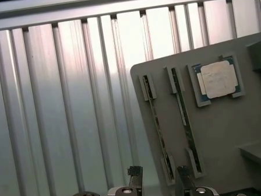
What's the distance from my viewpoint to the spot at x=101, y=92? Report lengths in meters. Roughly 0.317 m.
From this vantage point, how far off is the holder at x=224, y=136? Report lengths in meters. Maybe 0.298 m.
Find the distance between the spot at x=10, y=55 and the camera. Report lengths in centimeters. That's 32.5 cm.
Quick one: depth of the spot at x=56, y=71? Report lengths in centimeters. The camera is 32.1 cm from the spot at x=56, y=71.
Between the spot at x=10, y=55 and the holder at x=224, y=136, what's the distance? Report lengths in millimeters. My estimate is 311 mm.
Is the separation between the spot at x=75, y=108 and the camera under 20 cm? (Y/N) N
